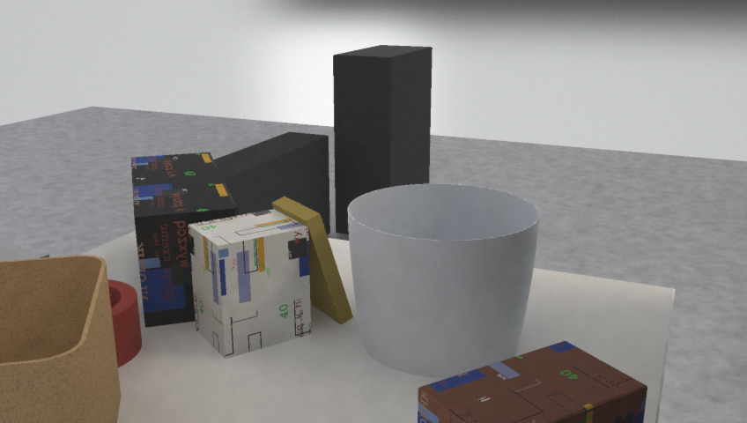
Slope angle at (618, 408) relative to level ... 90 deg
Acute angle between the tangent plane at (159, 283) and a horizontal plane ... 90 deg
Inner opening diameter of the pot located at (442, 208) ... 16.3 centimetres
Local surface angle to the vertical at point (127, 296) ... 90 deg
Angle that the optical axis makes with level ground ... 17 deg
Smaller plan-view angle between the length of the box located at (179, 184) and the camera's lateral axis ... 72 deg
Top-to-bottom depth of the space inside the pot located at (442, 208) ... 11.6 centimetres
